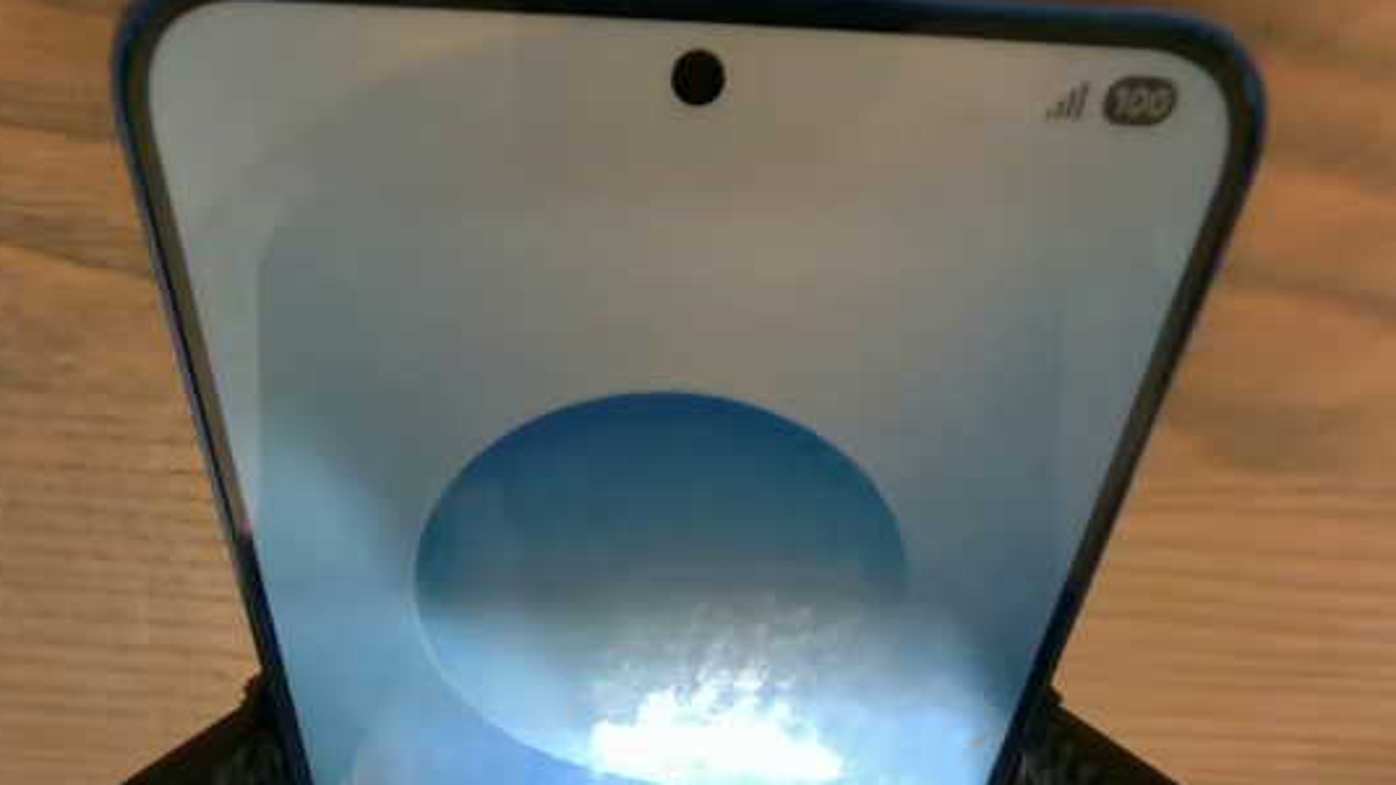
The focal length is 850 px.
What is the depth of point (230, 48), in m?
0.056
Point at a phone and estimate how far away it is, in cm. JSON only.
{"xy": [687, 277], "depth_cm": 6.4}
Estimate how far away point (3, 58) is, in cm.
8.6
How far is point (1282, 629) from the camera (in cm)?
12.3
